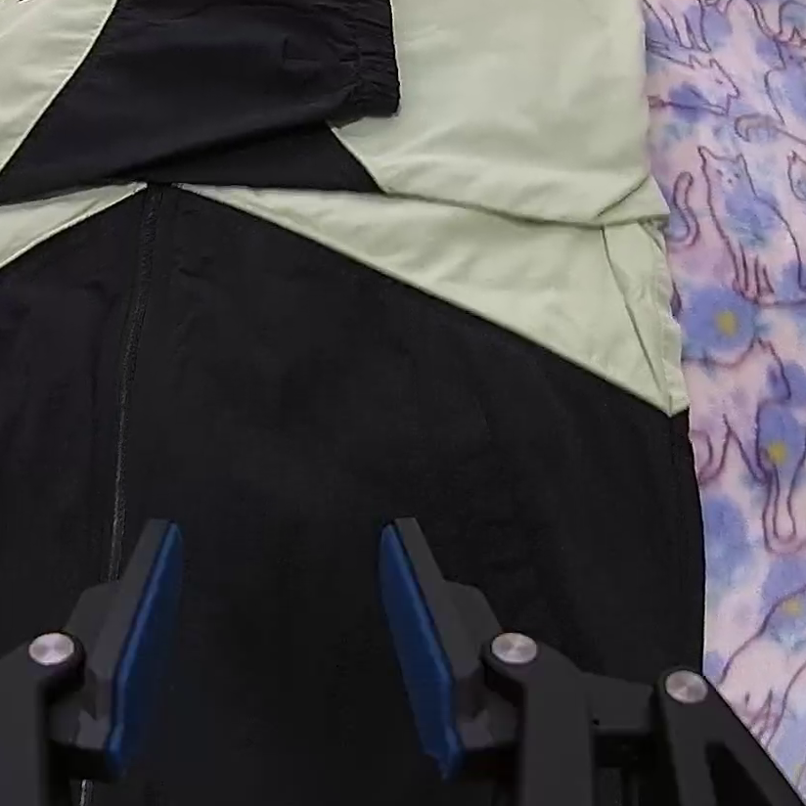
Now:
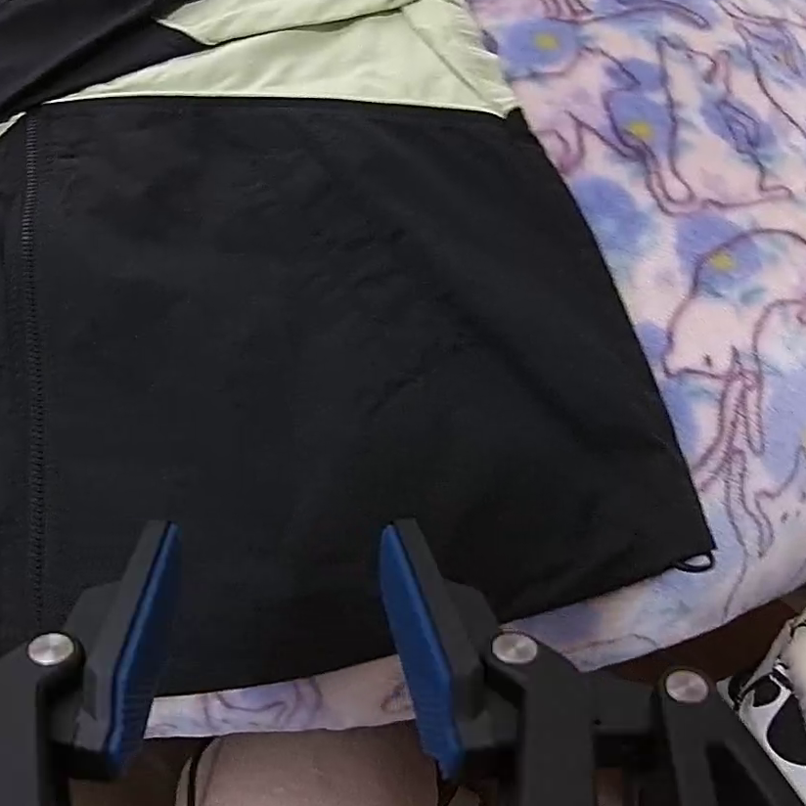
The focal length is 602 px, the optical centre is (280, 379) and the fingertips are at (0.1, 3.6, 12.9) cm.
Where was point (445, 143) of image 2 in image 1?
[611, 429]
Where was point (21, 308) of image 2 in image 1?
[109, 456]
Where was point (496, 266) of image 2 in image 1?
[617, 584]
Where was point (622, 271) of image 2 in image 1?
[712, 599]
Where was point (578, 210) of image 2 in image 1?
[701, 536]
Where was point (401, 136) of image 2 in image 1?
[572, 409]
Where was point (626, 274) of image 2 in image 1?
[714, 603]
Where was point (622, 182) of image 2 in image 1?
[743, 507]
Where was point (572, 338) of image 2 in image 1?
[654, 667]
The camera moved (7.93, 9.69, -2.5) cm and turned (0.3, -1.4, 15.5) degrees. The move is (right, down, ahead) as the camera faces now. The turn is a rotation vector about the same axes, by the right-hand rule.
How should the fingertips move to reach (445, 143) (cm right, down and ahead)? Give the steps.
Match in image 1: (611, 429)
Lens distortion: too large to triangulate
Depth ≈ 26.9 cm
Right of the camera ≈ 8.0 cm
Down from the camera ≈ -11.5 cm
From the fingertips = (right, down, depth) - fingertips = (8.0, -11.5, 26.9) - (0.1, 3.6, 12.9) = (7.9, -15.1, 14.0) cm
Would closing now pinch that exact spot? no
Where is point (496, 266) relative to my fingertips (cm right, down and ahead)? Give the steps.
Match in image 1: (617, 584)
Lens distortion: too large to triangulate
Depth ≈ 24.5 cm
Right of the camera ≈ 9.3 cm
Down from the camera ≈ -4.9 cm
From the fingertips = (right, down, depth) - fingertips = (9.3, -4.9, 24.5) - (0.1, 3.6, 12.9) = (9.2, -8.5, 11.6) cm
Would closing now pinch that exact spot? no
